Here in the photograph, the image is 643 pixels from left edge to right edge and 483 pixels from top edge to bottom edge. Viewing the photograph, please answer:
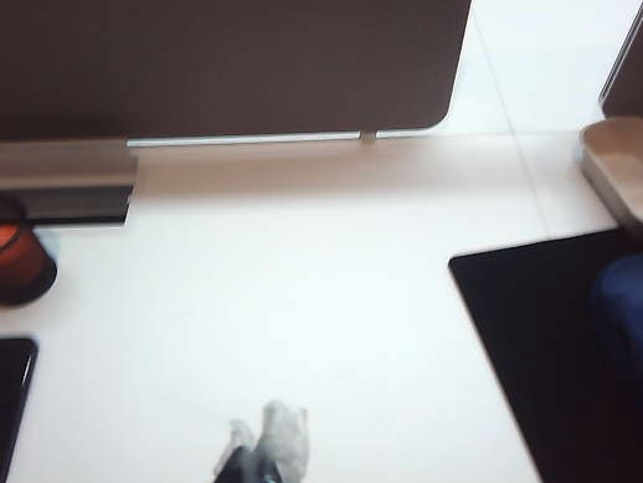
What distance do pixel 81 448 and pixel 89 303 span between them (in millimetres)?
165

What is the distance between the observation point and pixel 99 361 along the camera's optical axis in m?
0.593

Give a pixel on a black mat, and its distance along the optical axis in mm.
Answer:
(546, 366), 582 mm

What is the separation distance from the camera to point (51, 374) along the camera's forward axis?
1.923 ft

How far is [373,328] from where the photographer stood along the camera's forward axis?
613mm

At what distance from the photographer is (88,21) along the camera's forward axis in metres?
0.608

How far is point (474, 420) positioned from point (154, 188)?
1.584 feet

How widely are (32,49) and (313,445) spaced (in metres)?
0.529

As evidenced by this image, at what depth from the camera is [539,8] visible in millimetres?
981

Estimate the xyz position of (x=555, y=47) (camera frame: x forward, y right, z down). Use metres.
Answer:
(0.913, 0.372, -0.308)

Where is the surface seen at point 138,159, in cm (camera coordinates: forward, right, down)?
(77.8, -25.4, -11.4)

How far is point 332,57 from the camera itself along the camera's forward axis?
0.663 m

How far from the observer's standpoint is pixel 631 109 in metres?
0.753

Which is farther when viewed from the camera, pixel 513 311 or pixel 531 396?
pixel 513 311

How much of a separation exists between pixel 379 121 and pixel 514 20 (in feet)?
1.277

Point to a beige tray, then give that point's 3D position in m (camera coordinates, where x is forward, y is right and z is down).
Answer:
(634, 179), at (0.731, 0.397, -0.079)

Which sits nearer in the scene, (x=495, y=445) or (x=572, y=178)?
(x=495, y=445)

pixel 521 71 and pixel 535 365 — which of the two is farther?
pixel 521 71

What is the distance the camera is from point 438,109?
74.0 cm
